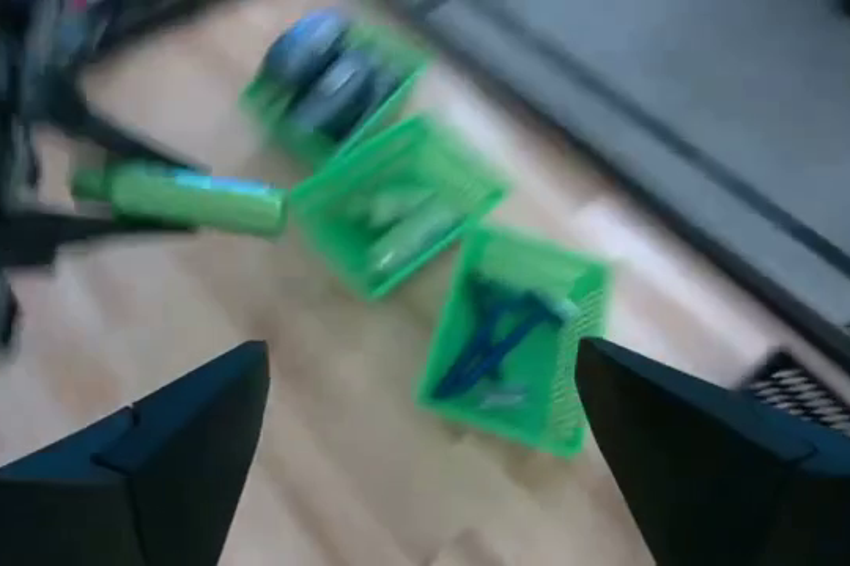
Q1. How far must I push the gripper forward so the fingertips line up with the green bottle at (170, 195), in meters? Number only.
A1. 0.127

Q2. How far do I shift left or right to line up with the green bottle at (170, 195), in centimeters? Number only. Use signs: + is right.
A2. -10.5

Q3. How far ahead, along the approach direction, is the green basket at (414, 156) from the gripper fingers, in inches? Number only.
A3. 15.2

